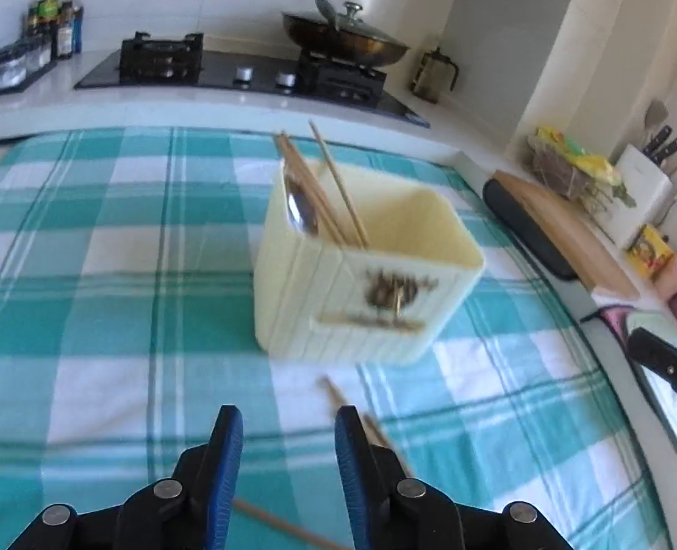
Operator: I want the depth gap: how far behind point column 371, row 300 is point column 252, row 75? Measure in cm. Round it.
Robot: About 47 cm
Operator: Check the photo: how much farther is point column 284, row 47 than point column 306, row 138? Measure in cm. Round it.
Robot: About 36 cm
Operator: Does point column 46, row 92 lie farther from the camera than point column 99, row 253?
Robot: Yes
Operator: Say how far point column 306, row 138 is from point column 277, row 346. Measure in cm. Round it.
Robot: About 47 cm
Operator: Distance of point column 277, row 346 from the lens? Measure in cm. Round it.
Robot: About 30 cm
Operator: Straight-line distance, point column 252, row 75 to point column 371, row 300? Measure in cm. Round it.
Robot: About 69 cm
